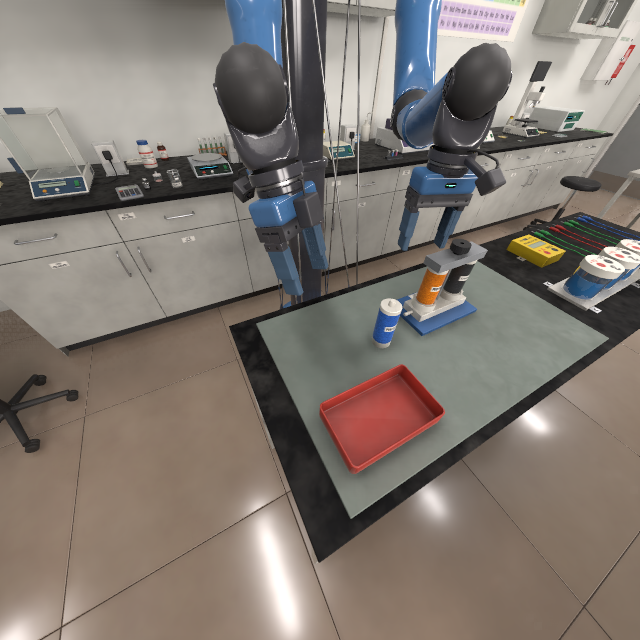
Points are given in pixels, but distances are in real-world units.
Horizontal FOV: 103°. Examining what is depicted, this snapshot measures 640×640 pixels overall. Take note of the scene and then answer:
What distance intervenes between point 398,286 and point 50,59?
6.797ft

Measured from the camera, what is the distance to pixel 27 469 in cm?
115.8

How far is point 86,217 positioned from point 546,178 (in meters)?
4.081

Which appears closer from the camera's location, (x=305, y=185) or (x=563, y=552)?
(x=305, y=185)

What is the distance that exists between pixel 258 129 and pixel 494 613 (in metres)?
1.530

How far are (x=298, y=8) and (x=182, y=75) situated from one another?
4.453ft

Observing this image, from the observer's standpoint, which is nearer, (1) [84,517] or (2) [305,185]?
(2) [305,185]

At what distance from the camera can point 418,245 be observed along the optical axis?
8.562ft

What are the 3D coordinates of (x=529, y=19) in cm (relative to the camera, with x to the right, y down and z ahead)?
(190.1, -272.7, 230.7)

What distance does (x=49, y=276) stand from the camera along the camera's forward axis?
4.147 feet

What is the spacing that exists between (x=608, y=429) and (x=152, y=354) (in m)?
2.638

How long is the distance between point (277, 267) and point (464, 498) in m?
1.342

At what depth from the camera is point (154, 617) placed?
0.861 m

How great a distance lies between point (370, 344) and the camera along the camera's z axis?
2.008ft

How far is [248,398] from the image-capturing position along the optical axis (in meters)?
1.425

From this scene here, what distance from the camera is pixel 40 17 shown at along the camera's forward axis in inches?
47.21

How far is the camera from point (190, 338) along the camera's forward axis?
5.638ft

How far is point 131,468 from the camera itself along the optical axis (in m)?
1.170

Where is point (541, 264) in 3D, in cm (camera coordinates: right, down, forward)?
(76.3, -19.1, 87.5)

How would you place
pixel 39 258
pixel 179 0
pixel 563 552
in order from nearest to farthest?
pixel 563 552
pixel 39 258
pixel 179 0

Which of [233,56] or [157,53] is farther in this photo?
[157,53]

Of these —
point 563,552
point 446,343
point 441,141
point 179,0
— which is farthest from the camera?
point 179,0

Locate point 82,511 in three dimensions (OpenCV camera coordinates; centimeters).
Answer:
(-98.7, 79.6, 105.6)
